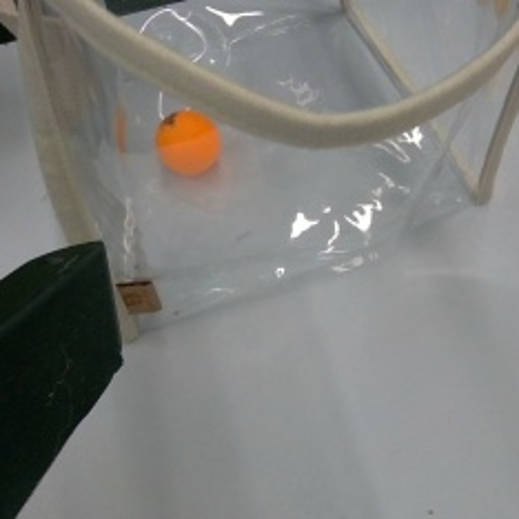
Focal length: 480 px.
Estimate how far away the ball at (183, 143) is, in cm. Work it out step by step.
Actual size ≈ 4.5 cm
Endpoints: (156, 143), (220, 143)
Apparent size = 220 − 156 = 64 px
Distance = focal length × actual size ÷ apparent size = 480 × 4.5 ÷ 64 = 33.8 cm
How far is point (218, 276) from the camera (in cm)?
30.2
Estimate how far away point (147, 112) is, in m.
0.354
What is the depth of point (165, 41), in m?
0.378
